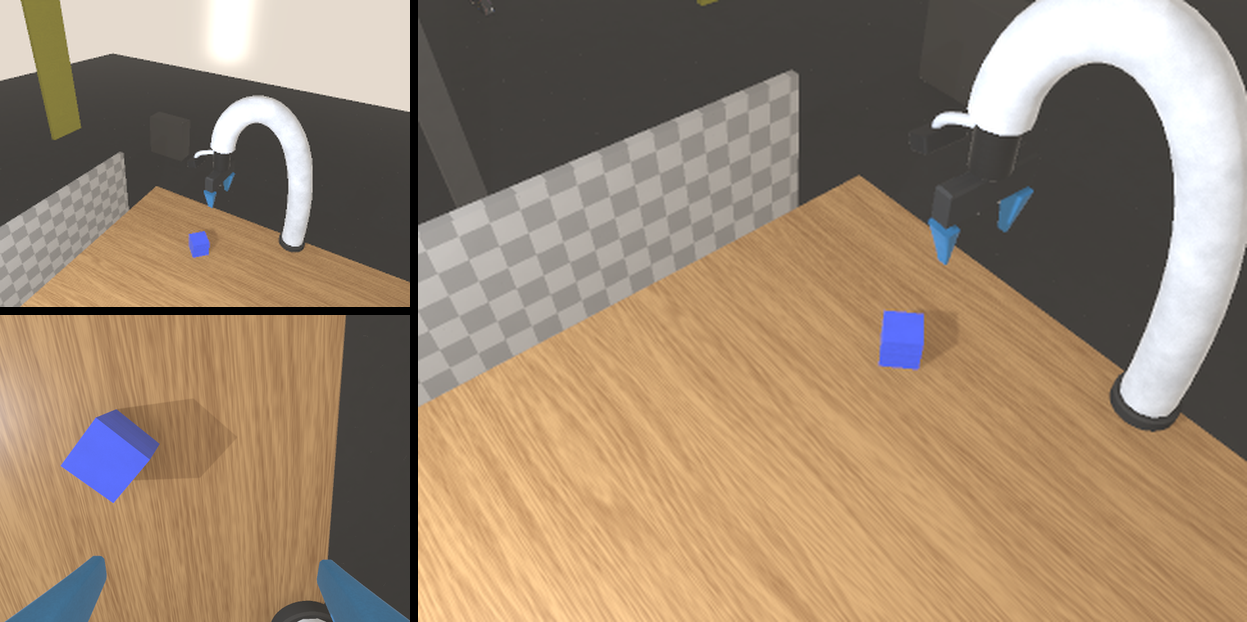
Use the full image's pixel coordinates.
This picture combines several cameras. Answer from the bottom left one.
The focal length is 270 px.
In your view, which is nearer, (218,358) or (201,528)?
(218,358)

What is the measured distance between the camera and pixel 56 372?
25.8 cm

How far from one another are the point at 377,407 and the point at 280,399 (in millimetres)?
953

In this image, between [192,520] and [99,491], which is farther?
[192,520]

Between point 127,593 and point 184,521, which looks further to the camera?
point 127,593

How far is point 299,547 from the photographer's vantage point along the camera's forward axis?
0.325 m

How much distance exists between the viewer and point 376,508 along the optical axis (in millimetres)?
1154

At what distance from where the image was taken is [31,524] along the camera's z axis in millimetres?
313

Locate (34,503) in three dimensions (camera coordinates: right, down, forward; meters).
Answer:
(-0.191, 0.039, 0.304)

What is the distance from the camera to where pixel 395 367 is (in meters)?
0.966

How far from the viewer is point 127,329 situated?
246 millimetres

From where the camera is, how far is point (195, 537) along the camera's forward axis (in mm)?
320

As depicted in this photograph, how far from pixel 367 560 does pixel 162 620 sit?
1217 millimetres

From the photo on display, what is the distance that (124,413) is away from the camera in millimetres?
271

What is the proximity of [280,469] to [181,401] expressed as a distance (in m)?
0.127

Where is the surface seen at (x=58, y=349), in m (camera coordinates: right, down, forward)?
(-0.137, -0.111, 0.251)

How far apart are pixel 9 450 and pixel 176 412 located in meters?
0.181

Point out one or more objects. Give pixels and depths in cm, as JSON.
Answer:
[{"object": "block", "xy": [110, 454], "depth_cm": 22.8}]
